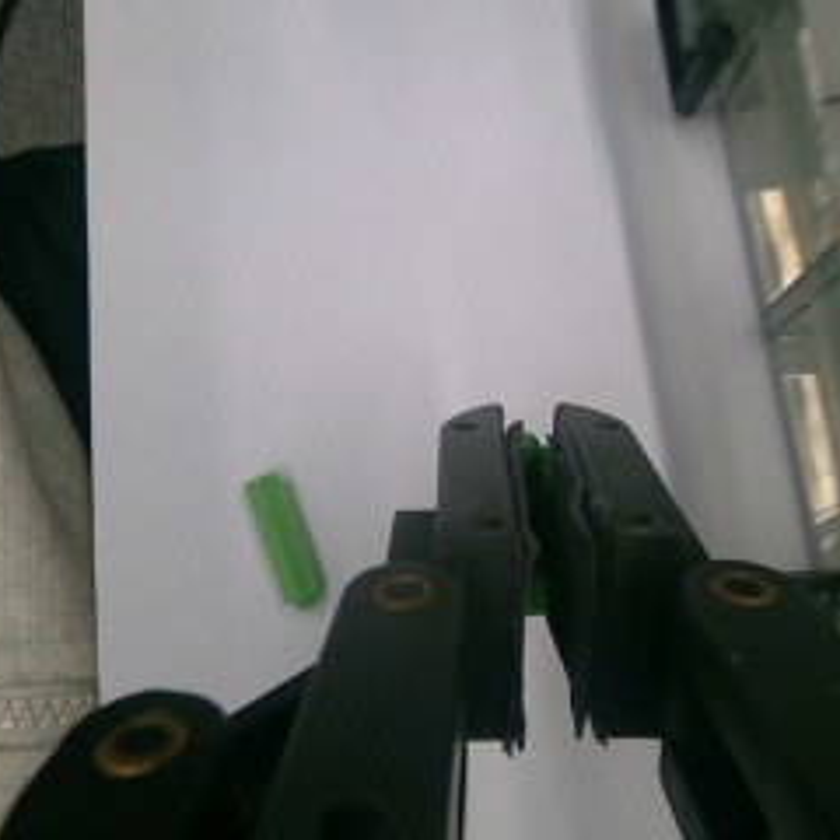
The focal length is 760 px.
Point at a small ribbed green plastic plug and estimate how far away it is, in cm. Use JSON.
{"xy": [271, 502], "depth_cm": 14.2}
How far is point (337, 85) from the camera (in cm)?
16.1
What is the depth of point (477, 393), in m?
0.149
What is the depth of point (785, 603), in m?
0.066
